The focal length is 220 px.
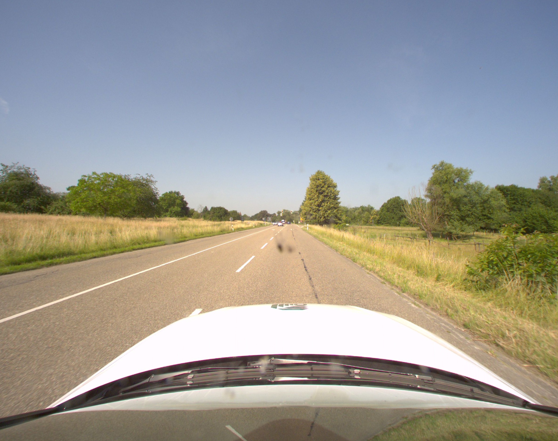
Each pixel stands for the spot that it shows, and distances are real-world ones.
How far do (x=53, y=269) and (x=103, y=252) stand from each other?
3.02 meters

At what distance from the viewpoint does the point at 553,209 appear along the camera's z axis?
61.1 metres

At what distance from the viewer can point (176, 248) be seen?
13.1 meters

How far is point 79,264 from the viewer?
839 cm

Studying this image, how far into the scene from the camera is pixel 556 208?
60.6 metres

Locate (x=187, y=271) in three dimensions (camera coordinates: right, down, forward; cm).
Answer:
(-279, 153, 686)

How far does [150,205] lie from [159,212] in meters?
4.11

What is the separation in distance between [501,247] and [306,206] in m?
47.2

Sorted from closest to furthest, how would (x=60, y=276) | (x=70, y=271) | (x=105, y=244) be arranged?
(x=60, y=276), (x=70, y=271), (x=105, y=244)

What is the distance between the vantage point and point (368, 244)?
12703 mm

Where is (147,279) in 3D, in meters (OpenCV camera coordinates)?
(-3.48, 1.54, 5.96)

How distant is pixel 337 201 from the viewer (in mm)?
52216

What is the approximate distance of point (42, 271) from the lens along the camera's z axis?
23.8 ft

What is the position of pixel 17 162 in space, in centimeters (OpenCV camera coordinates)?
(-5605, -1216, 4907)

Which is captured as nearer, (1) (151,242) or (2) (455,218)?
(1) (151,242)

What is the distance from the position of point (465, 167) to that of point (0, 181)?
102045mm

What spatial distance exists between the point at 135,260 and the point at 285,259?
19.9ft

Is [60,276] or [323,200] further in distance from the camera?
[323,200]

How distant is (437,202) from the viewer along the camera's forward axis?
50.3 m

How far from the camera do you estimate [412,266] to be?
7.84 meters

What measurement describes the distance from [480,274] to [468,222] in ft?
174

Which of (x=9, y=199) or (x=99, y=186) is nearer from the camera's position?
(x=99, y=186)

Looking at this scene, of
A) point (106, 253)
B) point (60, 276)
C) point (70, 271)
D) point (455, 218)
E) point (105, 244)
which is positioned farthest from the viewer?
point (455, 218)
